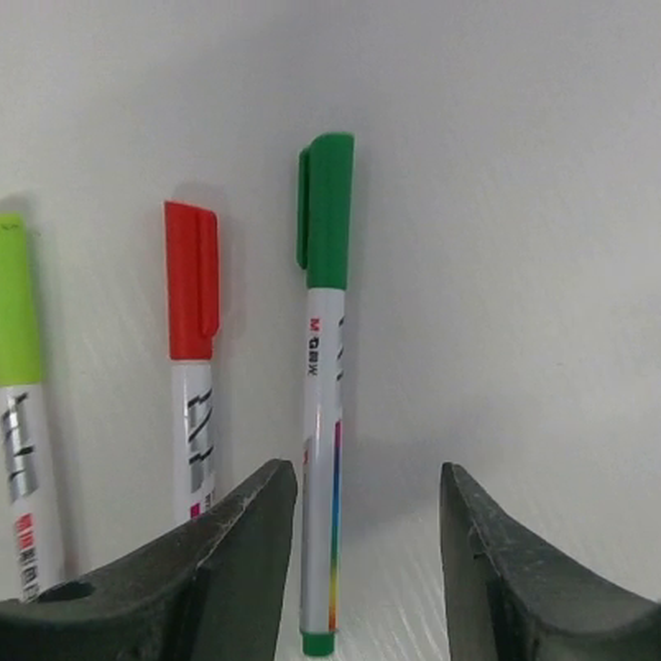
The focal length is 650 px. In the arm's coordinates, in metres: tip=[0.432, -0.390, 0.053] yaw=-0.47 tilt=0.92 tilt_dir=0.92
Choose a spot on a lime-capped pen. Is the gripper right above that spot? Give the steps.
Lime-capped pen: pixel (18, 413)
Going straight down, the gripper lands at: (373, 469)
Error right in the image ≈ -0.090 m
Error up in the image ≈ 0.016 m
Image right, in the arm's axes = (cos(yaw), sin(yaw)) = (cos(-0.47), sin(-0.47)) = (0.892, -0.453)
Image up, in the arm's axes = (-sin(yaw), cos(yaw)) = (0.453, 0.892)
Move = error right × image right + error up × image up = -0.090 × (0.892, -0.453) + 0.016 × (0.453, 0.892) = (-0.073, 0.055) m
Target = tip + move = (0.432, -0.390) + (-0.073, 0.055) = (0.359, -0.335) m
Length of the move = √((-0.073)² + 0.055²) = 0.091 m
Lined up (within 0.02 m)? 0.091 ≥ 0.02, so no
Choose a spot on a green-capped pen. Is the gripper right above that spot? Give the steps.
Green-capped pen: pixel (324, 397)
Going straight down, the gripper lands at: (373, 469)
Error right in the image ≈ -0.014 m
Error up in the image ≈ 0.020 m
Image right, in the arm's axes = (cos(yaw), sin(yaw)) = (cos(-0.47), sin(-0.47)) = (0.892, -0.453)
Image up, in the arm's axes = (-sin(yaw), cos(yaw)) = (0.453, 0.892)
Move = error right × image right + error up × image up = -0.014 × (0.892, -0.453) + 0.020 × (0.453, 0.892) = (-0.003, 0.024) m
Target = tip + move = (0.432, -0.390) + (-0.003, 0.024) = (0.429, -0.366) m
Length of the move = √((-0.003)² + 0.024²) = 0.024 m
Lined up (within 0.02 m)? 0.024 ≥ 0.02, so no
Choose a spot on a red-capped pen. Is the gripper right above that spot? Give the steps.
Red-capped pen: pixel (193, 387)
Going straight down, the gripper lands at: (373, 469)
Error right in the image ≈ -0.048 m
Error up in the image ≈ 0.023 m
Image right, in the arm's axes = (cos(yaw), sin(yaw)) = (cos(-0.47), sin(-0.47)) = (0.892, -0.453)
Image up, in the arm's axes = (-sin(yaw), cos(yaw)) = (0.453, 0.892)
Move = error right × image right + error up × image up = -0.048 × (0.892, -0.453) + 0.023 × (0.453, 0.892) = (-0.032, 0.042) m
Target = tip + move = (0.432, -0.390) + (-0.032, 0.042) = (0.400, -0.348) m
Length of the move = √((-0.032)² + 0.042²) = 0.053 m
Lined up (within 0.02 m)? 0.053 ≥ 0.02, so no
